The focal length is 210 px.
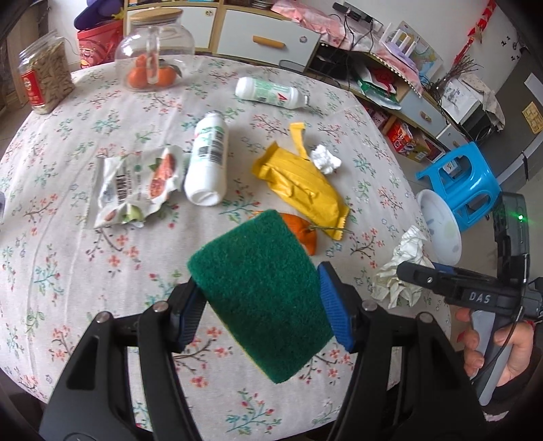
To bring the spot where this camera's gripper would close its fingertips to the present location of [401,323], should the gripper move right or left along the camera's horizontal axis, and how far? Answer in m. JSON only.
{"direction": "right", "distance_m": 0.056}

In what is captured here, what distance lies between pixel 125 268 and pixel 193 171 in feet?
0.34

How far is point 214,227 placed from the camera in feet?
0.61

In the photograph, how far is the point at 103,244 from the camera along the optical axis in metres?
0.14

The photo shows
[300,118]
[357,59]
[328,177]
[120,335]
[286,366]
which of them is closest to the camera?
[120,335]

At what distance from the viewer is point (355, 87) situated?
0.79 metres

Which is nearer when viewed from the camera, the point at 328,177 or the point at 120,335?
the point at 120,335

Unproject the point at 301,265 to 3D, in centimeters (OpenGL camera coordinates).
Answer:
(2.0, -2.8, -10.7)

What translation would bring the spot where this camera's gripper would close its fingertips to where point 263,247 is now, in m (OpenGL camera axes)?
(0.000, 0.018, 0.026)

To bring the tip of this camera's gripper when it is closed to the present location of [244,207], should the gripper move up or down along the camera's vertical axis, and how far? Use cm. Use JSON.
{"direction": "up", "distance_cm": 4.0}

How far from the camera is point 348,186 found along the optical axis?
0.874 feet

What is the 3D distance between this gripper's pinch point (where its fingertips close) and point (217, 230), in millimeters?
72

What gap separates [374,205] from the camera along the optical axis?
26.6cm

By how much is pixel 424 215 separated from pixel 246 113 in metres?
0.50

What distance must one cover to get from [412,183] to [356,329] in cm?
121.2

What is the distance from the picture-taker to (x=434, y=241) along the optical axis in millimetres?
419

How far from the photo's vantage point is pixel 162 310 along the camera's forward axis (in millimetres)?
68

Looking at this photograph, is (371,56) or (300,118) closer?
(300,118)

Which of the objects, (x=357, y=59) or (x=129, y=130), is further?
(x=357, y=59)

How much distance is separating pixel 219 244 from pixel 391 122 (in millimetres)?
1304

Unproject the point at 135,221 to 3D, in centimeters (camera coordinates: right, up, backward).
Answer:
(-10.9, -0.6, -15.4)

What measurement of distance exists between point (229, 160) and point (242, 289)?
0.17m

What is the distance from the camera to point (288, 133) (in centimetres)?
28.3

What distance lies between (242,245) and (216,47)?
2.753 ft

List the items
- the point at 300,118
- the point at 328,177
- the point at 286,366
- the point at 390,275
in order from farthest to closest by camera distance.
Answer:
the point at 300,118, the point at 328,177, the point at 390,275, the point at 286,366

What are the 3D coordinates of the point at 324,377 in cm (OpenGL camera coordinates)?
(5.6, -15.0, -14.1)

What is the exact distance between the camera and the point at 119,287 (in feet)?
0.43
